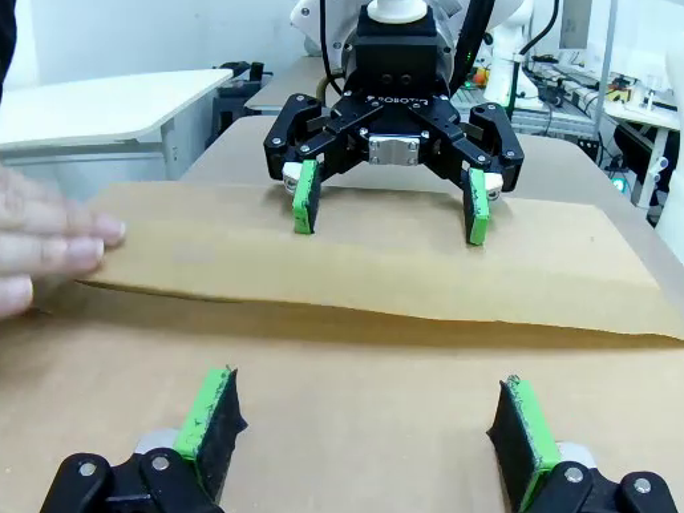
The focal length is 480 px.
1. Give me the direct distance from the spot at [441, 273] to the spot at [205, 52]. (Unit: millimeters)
3392 millimeters
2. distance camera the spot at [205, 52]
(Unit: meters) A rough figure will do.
3.11 meters
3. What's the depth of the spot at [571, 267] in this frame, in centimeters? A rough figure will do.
23 centimeters
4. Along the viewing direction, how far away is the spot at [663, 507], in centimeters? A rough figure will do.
7 centimeters
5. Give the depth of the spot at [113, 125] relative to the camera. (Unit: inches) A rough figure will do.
33 inches
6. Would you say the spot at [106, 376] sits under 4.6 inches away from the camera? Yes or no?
no
